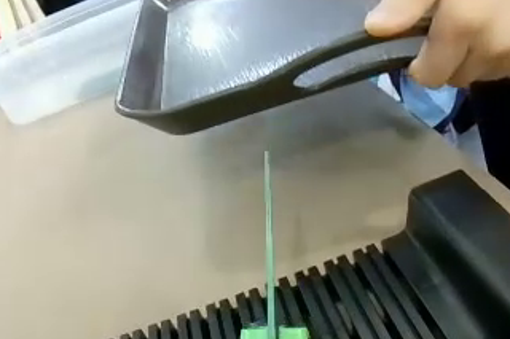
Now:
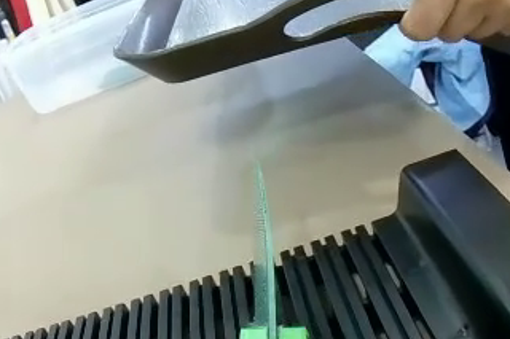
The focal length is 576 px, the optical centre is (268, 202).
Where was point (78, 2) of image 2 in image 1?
[44, 6]
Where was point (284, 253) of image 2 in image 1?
[298, 274]
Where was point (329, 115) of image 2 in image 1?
[319, 127]
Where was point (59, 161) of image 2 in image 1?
[44, 175]
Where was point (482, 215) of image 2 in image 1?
[494, 234]
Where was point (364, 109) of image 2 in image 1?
[354, 120]
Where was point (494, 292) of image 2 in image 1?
out of view
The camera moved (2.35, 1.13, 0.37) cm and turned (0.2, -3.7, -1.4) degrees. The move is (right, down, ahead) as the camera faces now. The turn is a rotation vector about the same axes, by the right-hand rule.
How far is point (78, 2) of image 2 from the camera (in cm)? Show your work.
In image 1: (44, 6)
Lens distortion: too large to triangulate
Depth by eye ≈ 185.6 cm
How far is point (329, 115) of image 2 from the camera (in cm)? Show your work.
In image 1: (319, 127)
Lens distortion: small
Without the rotation = (319, 127) rotated by (-0.2, 3.7, 1.4) degrees = (359, 130)
Parallax in x = 359 - 329 = 30 px
Pixels from centre = 359 - 268 = 91 px
Depth = (focal length × move right - pixels from centre × move ahead) / parallax = (576 × 2.35 - 91 × 0.37) / 30 = (1353.6 - 33.67) / 30 = 1319.93 / 30 = 44.0 cm
